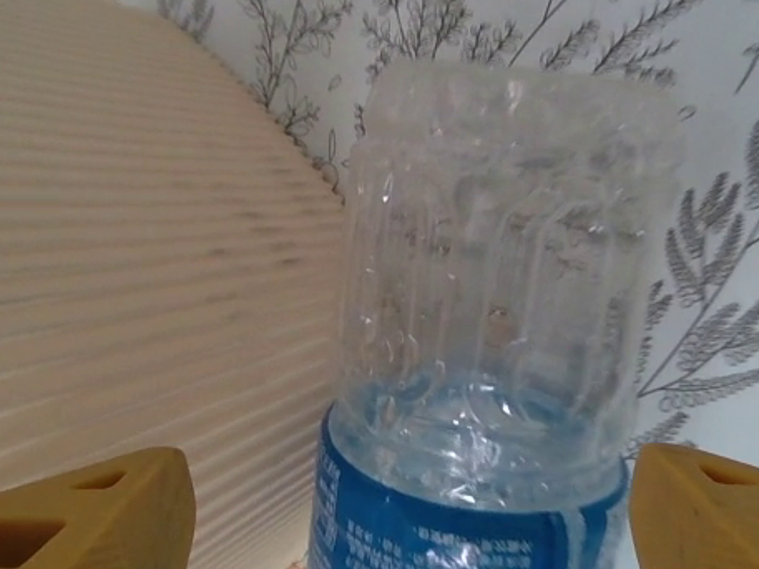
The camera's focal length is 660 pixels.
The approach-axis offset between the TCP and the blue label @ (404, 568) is 0.9 centimetres.
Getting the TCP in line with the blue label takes 0.1 centimetres left and 3.0 centimetres down.
